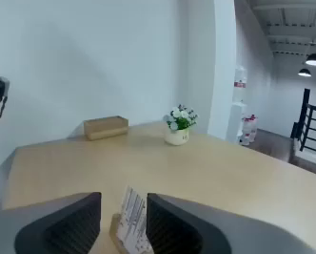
point (9, 38) range from camera ... 36.3 centimetres
point (18, 15) range from camera ... 35.5 centimetres
range point (185, 153) to point (18, 15) ... 102.1 centimetres
point (208, 147) vs point (242, 93) nearer camera ... point (208, 147)
point (255, 96) vs point (185, 153) farther ... point (255, 96)
point (111, 170) depth estimate ... 47.1 centimetres
